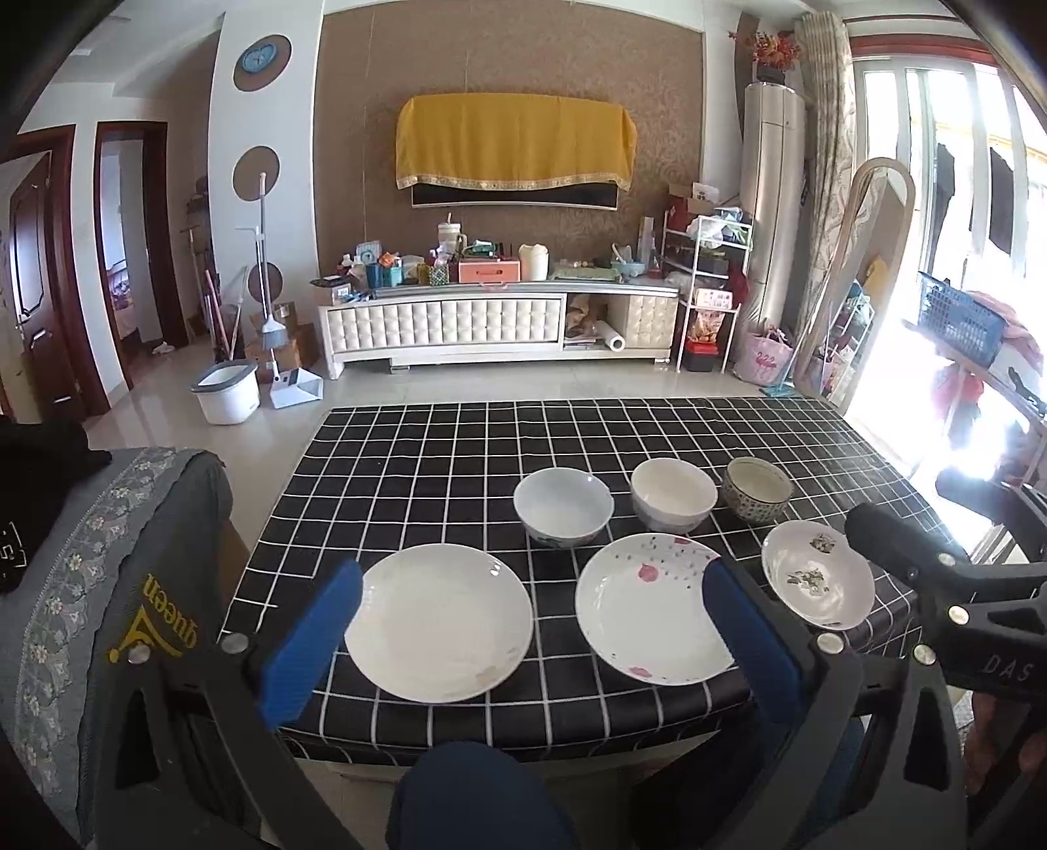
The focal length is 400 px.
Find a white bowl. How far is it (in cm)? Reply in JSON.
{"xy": [561, 506], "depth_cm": 48.4}
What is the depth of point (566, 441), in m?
0.64
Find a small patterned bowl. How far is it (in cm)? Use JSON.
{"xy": [758, 491], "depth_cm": 48.6}
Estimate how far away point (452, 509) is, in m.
0.50
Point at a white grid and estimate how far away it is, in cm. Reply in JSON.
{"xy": [547, 713], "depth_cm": 28.5}
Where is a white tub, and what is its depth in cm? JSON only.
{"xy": [227, 391], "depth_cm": 130.0}
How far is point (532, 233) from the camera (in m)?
1.87
